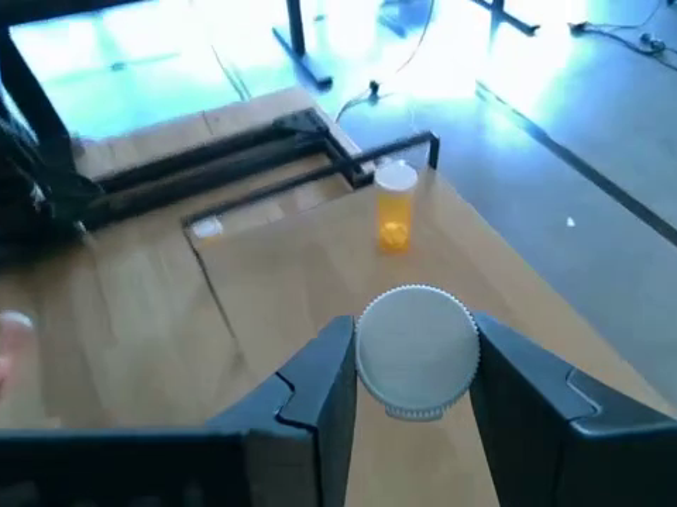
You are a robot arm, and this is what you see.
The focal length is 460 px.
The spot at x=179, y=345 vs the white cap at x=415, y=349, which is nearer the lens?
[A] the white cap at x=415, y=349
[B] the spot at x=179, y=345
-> [A]
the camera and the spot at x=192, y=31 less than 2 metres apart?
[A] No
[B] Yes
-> [A]
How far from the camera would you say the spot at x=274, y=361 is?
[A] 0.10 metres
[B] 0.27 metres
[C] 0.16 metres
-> [B]
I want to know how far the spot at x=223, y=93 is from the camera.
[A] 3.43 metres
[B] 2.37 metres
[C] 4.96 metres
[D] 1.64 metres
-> [B]
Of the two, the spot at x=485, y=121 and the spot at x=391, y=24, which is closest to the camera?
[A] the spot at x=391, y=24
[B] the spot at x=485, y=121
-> [B]
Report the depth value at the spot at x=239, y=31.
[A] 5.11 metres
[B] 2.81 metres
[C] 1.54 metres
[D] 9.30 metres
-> [B]
